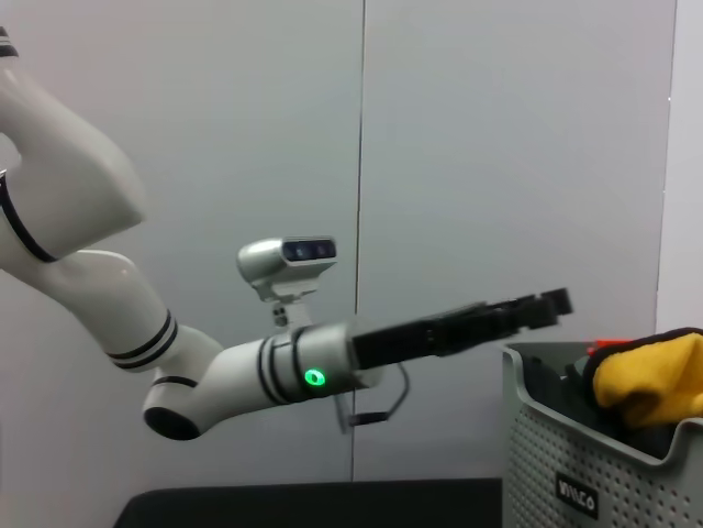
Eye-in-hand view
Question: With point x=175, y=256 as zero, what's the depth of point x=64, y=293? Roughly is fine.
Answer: approx. -320 mm

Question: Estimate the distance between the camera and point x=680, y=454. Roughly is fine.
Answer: approx. 404 mm

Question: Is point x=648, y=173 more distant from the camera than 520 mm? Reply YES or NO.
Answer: YES

